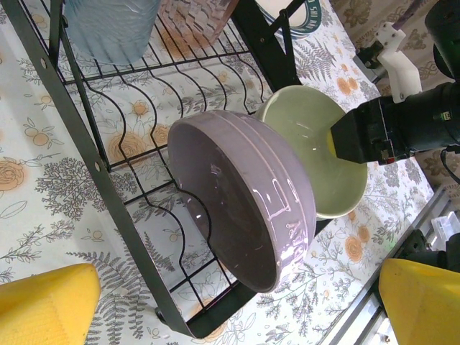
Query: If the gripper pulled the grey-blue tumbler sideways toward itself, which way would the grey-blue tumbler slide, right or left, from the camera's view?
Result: Right.
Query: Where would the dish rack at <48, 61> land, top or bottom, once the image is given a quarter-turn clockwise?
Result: Top.
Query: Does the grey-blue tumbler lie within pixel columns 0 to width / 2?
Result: Yes.
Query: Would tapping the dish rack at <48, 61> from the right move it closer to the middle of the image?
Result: No.
